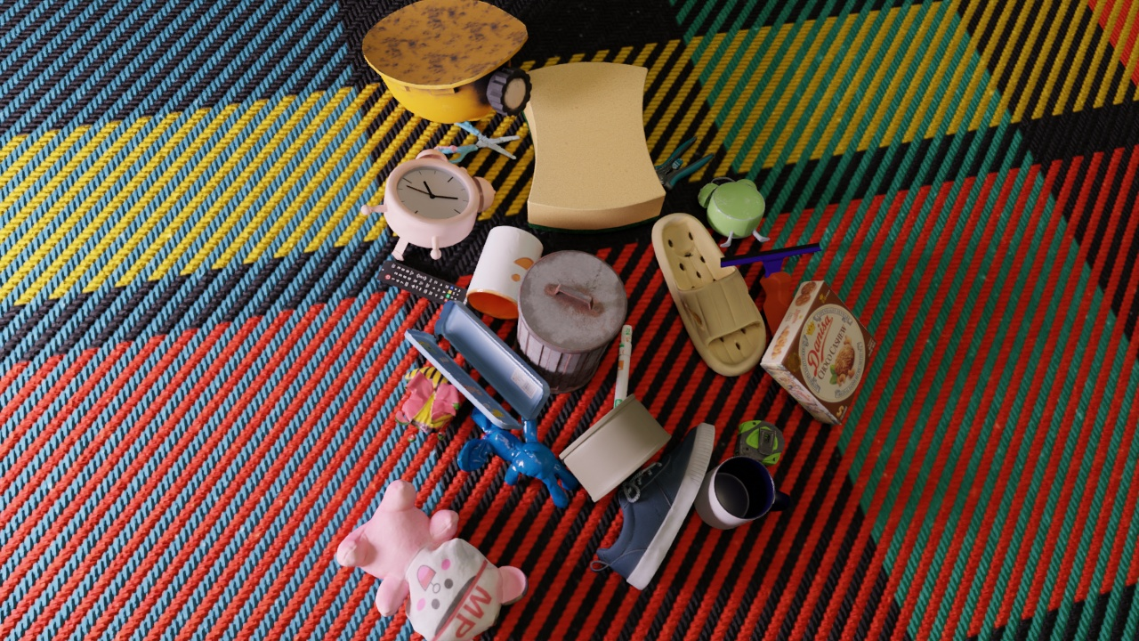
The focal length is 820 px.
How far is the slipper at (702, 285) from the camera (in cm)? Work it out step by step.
Opposite edges: (671, 214), (747, 372)
Actual size across the view ≈ 24.9 cm
Size in the image = √((747 - 671)² + (372 - 214)²) = 175 px
Depth = focal length × actual size / size in the image = 820 × 24.9 / 175 = 116.7 cm
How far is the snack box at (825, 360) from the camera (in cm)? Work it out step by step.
Opposite edges: (808, 281), (836, 424)
Actual size across the view ≈ 20.0 cm
Size in the image = √((836 - 808)² + (424 - 281)²) = 146 px
Depth = focal length × actual size / size in the image = 820 × 20.0 / 146 = 112.3 cm
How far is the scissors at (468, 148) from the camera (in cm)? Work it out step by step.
Opposite edges: (436, 146), (514, 140)
Actual size across the view ≈ 12.0 cm
Size in the image = √((514 - 436)² + (146 - 140)²) = 78 px
Depth = focal length × actual size / size in the image = 820 × 12.0 / 78 = 126.2 cm
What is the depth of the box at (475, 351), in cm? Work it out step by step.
Opposite edges: (435, 322), (536, 417)
Actual size across the view ≈ 17.8 cm
Size in the image = √((536 - 435)² + (417 - 322)²) = 139 px
Depth = focal length × actual size / size in the image = 820 × 17.8 / 139 = 105.0 cm
